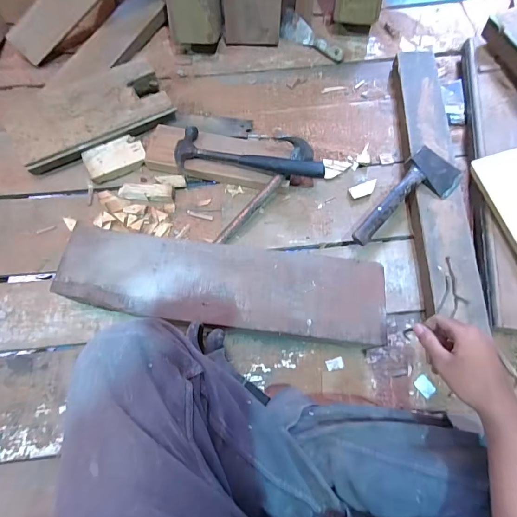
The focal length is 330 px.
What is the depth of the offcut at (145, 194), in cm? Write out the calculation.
Opposite edges: (117, 193), (174, 194)
Physical span across the view ≈ 12.4 cm
Span in the image = √((174 − 117)² + (194 − 193)²) = 57 px
Depth = focal length × physical span ÷ span in the image = 330 × 12.4 ÷ 57 = 71.8 cm
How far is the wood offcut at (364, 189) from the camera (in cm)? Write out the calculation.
Opposite edges: (348, 191), (376, 181)
Physical span across the view ≈ 6.8 cm
Span in the image = √((376 − 348)² + (191 − 181)²) = 30 px
Depth = focal length × physical span ÷ span in the image = 330 × 6.8 ÷ 30 = 74.8 cm
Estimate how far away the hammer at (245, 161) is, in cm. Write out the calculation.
Opposite edges: (174, 151), (323, 163)
Physical span across the view ≈ 32.0 cm
Span in the image = √((323 − 174)² + (163 − 151)²) = 149 px
Depth = focal length × physical span ÷ span in the image = 330 × 32.0 ÷ 149 = 70.9 cm
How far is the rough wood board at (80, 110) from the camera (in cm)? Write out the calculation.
Opposite edges: (13, 142), (157, 83)
Physical span across the view ≈ 35.5 cm
Span in the image = √((157 − 13)² + (142 − 83)²) = 156 px
Depth = focal length × physical span ÷ span in the image = 330 × 35.5 ÷ 156 = 75.1 cm
